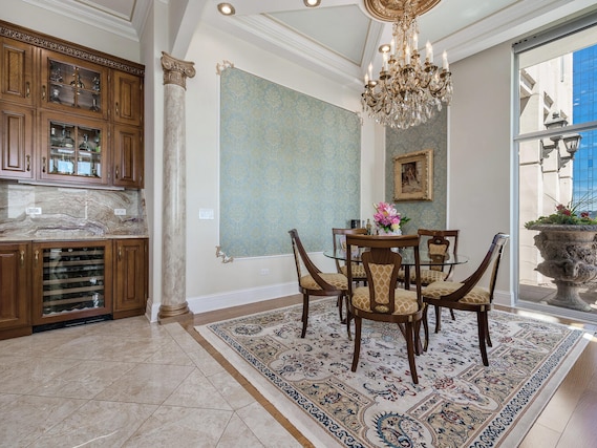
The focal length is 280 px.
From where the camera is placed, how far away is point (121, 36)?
363 cm

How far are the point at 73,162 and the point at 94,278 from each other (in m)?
1.33

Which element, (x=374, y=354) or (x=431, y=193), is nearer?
(x=374, y=354)

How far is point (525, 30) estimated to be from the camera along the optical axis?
12.0 ft

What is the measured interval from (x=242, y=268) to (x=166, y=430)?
2458mm

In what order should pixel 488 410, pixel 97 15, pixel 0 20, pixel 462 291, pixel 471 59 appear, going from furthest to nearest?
pixel 471 59, pixel 97 15, pixel 0 20, pixel 462 291, pixel 488 410

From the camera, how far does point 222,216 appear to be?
3750mm

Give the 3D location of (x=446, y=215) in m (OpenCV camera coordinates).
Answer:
(2.37, -0.13, 4.56)

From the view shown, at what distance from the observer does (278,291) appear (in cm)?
425

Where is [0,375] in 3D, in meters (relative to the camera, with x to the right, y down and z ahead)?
(-2.16, 1.10, 2.06)

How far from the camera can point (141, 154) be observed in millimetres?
3543

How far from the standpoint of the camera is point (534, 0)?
11.0ft

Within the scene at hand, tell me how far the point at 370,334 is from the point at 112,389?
2174 millimetres

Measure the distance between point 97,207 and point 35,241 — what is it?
867 millimetres

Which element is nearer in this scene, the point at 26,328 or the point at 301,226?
the point at 26,328

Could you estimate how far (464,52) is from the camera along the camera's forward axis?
415 centimetres

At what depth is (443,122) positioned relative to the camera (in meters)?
4.60

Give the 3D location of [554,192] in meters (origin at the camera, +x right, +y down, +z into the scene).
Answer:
(3.39, -0.41, 3.78)

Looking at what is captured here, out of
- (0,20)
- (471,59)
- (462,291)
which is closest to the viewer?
(462,291)

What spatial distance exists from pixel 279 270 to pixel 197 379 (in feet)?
7.71

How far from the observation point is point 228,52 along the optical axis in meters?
3.78

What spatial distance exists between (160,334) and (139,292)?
77 centimetres
